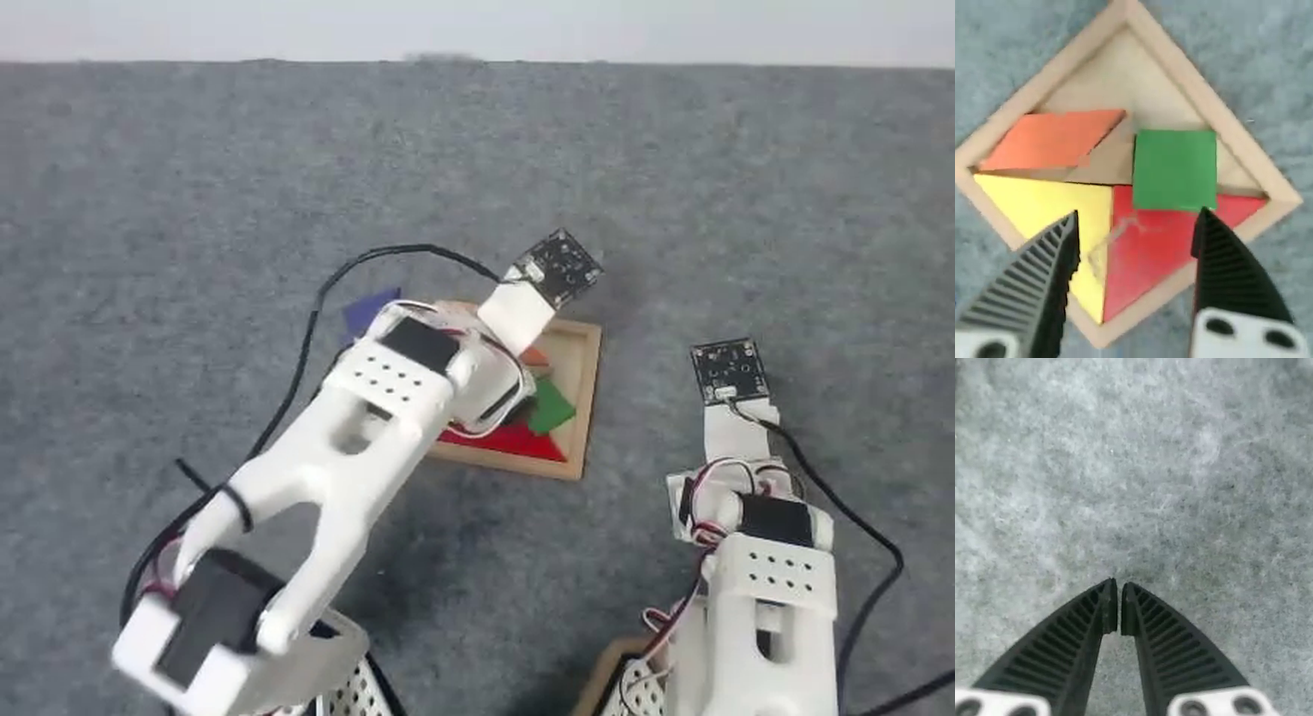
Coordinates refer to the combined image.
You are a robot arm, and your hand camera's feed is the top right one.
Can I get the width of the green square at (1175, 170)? Approximately 3.7 centimetres.
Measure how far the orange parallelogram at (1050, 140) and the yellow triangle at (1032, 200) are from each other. Approximately 3.0 centimetres.
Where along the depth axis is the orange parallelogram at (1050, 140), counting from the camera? Somewhere near 16.0 centimetres.
